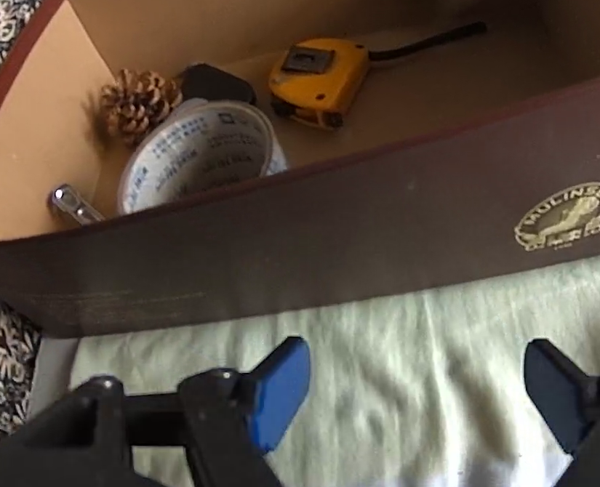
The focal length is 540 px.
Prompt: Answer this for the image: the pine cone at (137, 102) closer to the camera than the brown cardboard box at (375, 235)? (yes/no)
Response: no

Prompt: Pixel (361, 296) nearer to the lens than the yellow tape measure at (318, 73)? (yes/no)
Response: yes

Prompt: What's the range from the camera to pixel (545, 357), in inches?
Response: 4.5 in

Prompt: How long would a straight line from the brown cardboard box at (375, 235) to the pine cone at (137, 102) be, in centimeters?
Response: 21.8 cm

